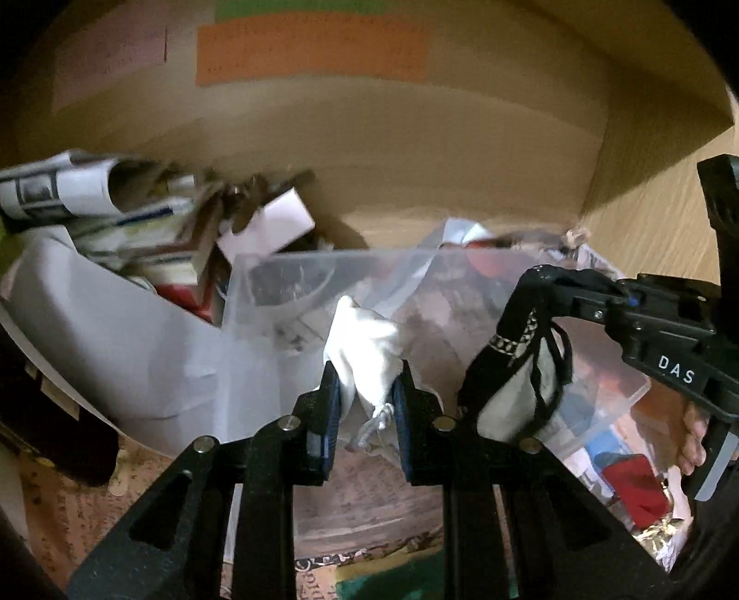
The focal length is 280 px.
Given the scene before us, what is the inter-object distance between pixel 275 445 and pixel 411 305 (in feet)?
0.672

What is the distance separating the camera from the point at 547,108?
23.5 cm

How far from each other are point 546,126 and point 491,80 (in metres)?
0.104

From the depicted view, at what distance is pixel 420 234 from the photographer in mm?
325

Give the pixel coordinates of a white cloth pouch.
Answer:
[363,344]

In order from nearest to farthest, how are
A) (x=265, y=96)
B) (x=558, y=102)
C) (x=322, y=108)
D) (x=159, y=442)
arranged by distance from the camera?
(x=159, y=442)
(x=265, y=96)
(x=322, y=108)
(x=558, y=102)

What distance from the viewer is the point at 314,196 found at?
0.261 m

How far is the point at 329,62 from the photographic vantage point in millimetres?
175

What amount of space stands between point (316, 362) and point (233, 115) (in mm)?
218

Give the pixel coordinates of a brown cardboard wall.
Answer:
(416, 153)

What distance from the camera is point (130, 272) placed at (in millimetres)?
131

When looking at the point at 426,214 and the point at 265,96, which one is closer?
the point at 265,96

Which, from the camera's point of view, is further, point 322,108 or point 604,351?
point 604,351

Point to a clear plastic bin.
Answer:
[287, 277]

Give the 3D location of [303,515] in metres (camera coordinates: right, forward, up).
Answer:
(-0.037, 0.123, -0.123)

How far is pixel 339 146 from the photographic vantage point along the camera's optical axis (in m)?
0.233

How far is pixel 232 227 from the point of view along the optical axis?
168mm

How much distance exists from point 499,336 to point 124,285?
0.719ft

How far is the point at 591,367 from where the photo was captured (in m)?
0.217

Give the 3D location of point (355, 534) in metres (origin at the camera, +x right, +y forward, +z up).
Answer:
(-0.008, 0.118, -0.131)
